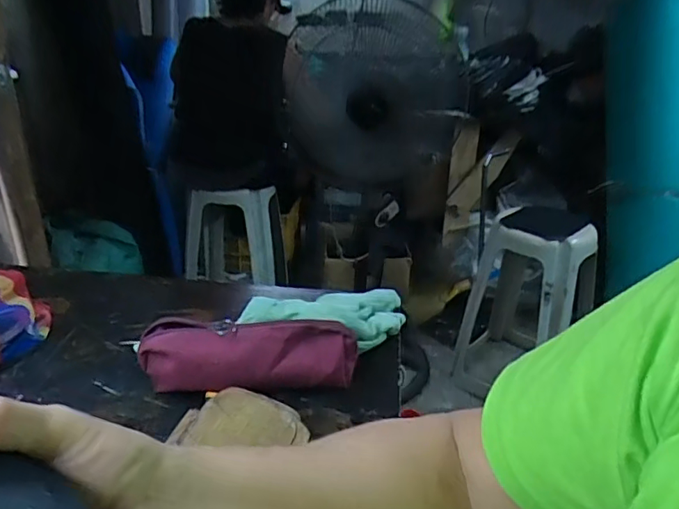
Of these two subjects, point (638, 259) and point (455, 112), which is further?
point (455, 112)

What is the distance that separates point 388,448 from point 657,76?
1.655 meters

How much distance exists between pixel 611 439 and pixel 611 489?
0.029 m

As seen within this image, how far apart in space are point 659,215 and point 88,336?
1.478m

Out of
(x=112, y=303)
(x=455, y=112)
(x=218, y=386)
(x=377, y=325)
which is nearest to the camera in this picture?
(x=218, y=386)

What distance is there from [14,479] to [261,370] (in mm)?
349

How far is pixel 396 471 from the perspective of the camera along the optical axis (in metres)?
0.319

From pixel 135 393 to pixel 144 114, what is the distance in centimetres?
205.5

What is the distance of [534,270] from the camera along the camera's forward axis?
72.03 inches

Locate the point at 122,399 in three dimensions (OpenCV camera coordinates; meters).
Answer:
(-0.229, 0.153, 0.561)

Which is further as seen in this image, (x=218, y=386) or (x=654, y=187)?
(x=654, y=187)

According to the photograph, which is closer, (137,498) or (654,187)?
(137,498)

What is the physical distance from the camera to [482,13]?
1.352 meters

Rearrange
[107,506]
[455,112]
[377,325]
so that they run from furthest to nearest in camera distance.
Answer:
[455,112] → [377,325] → [107,506]

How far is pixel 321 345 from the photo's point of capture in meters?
0.564

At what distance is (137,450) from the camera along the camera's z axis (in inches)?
9.80

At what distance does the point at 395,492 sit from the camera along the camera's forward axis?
1.026 feet

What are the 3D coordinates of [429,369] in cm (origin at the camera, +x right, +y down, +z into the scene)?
(28.9, 36.9, 171.3)

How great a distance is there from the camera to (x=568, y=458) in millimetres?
258

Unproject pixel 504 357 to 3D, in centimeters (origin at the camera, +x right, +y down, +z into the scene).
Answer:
(54.1, 33.7, 175.5)

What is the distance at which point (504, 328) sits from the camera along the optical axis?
1.811m

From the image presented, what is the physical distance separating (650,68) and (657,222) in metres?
0.466

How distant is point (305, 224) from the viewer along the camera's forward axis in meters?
2.342
